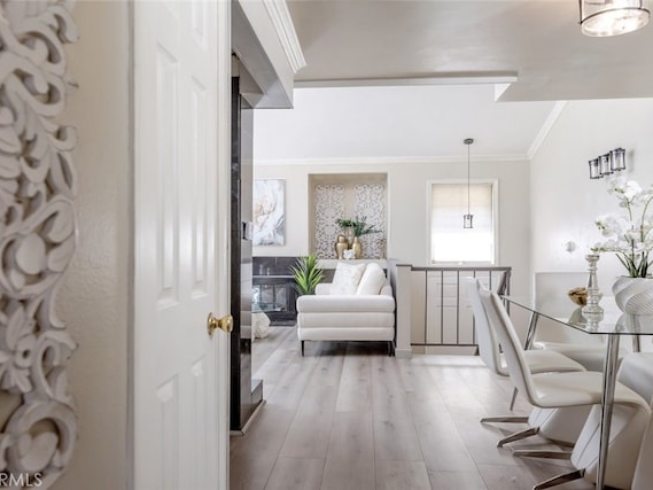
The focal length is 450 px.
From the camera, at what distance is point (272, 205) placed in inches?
300

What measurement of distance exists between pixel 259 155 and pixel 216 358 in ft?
20.9

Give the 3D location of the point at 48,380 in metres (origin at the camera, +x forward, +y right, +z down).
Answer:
(0.66, -0.40, 0.20)

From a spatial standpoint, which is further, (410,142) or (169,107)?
(410,142)

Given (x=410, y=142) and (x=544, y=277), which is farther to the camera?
(x=410, y=142)

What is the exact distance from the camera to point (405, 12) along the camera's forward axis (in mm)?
2485

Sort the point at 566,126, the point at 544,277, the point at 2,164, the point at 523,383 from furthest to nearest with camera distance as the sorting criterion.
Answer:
the point at 566,126 > the point at 544,277 > the point at 523,383 > the point at 2,164

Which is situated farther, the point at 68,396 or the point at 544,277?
the point at 544,277

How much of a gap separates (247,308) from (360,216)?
197 inches

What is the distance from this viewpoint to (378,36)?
9.11 feet

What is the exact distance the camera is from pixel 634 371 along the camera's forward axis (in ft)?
8.17

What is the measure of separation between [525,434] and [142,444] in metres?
2.24

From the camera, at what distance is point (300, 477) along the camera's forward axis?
217cm

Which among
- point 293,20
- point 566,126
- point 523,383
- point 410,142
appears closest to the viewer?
point 523,383

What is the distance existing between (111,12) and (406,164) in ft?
22.7

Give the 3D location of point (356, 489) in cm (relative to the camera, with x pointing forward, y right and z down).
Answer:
(206, 14, 112)

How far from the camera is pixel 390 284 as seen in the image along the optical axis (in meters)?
5.76

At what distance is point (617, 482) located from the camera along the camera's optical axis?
6.65 ft

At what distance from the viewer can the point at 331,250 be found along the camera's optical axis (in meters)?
7.81

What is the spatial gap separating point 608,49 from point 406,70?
1.35 metres

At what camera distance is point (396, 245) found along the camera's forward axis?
24.3ft

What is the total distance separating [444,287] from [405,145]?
233 centimetres

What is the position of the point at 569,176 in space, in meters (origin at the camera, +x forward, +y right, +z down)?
(5.55, 3.07, -0.87)
